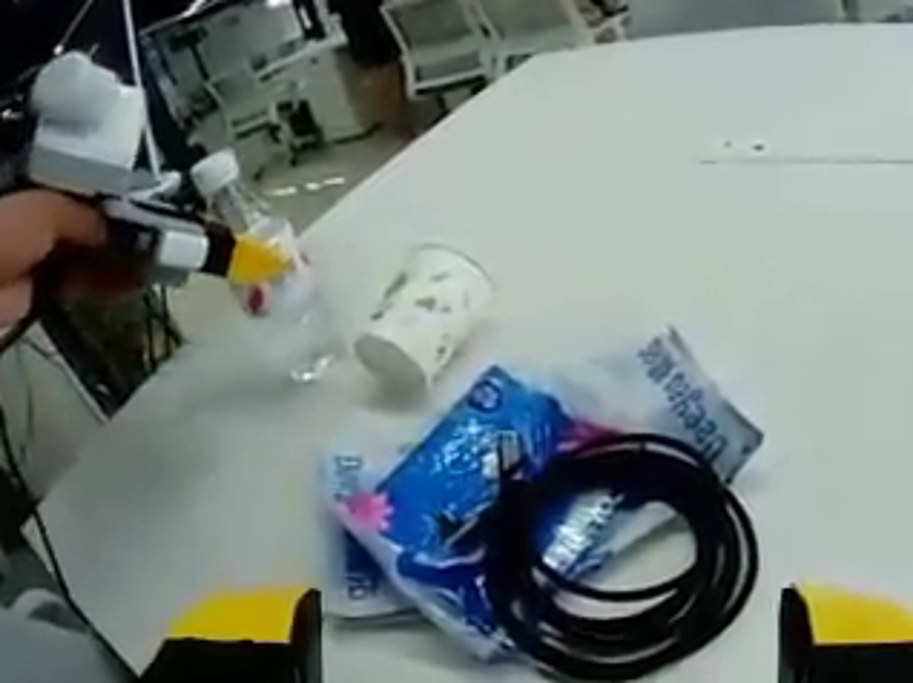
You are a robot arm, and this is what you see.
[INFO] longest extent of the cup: 9.9cm
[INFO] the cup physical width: 5.6cm
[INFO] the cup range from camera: 37.5cm
